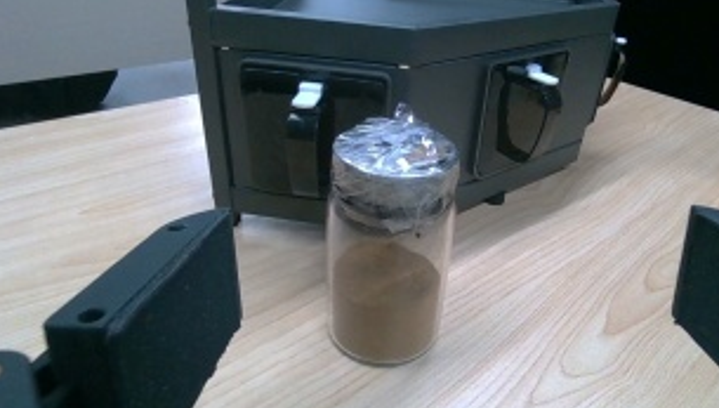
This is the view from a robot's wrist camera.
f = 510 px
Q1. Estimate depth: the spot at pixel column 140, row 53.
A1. Close to 165.7 cm.

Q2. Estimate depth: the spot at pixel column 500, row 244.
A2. Close to 39.4 cm.

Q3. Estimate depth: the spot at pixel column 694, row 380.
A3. Close to 27.7 cm.

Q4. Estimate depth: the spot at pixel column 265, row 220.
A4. Close to 41.7 cm.

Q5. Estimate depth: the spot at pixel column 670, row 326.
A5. Close to 31.4 cm.

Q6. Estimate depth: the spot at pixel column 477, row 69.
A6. Close to 35.6 cm.

